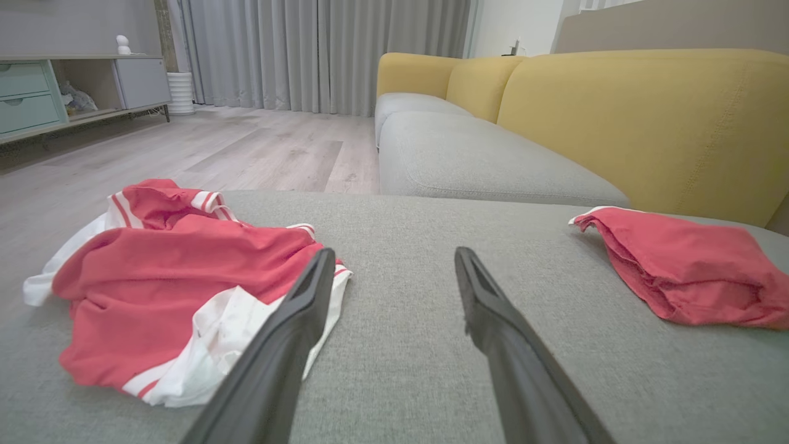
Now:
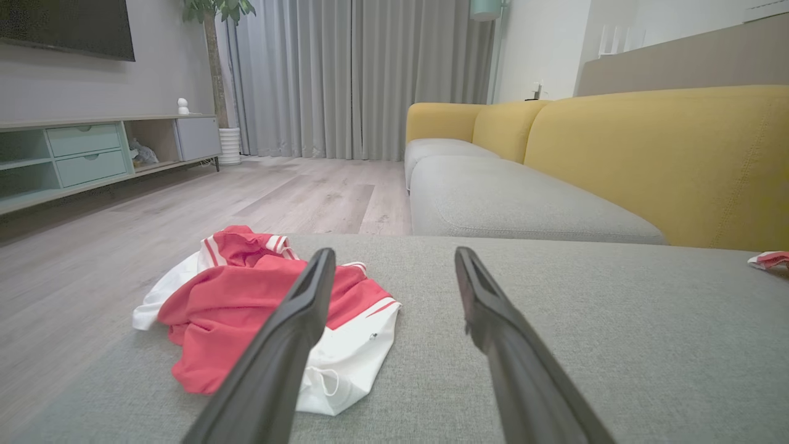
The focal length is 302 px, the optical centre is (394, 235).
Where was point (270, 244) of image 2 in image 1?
[196, 201]
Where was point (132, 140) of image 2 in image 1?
[64, 83]
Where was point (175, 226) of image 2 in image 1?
[119, 182]
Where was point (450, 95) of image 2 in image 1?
[425, 46]
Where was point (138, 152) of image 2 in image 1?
[72, 97]
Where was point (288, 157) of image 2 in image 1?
[248, 108]
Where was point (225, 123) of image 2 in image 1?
[175, 67]
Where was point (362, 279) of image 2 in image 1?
[309, 243]
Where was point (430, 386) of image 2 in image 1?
[378, 368]
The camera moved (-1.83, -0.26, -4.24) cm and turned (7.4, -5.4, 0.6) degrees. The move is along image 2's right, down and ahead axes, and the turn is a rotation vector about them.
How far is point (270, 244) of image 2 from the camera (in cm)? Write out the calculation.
In image 1: (196, 201)
Lens distortion: small
With the camera's turn undone = (196, 201) rotated by (-7.4, 5.4, -0.6) degrees = (235, 243)
Parallax in x = 235 - 270 = -35 px
Pixels from centre = 235 - 394 = -159 px
Depth = (focal length × move right - pixels from centre × move ahead) / parallax = (302 × (-1.83) - (-159) × (-4.24)) / (-35) = (-552.66 - 674.16) / (-35) = -1226.82 / (-35) = 35.1 cm
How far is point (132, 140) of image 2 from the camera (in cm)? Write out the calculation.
In image 1: (64, 83)
Lens distortion: too large to triangulate
Estimated depth ≈ 210.3 cm
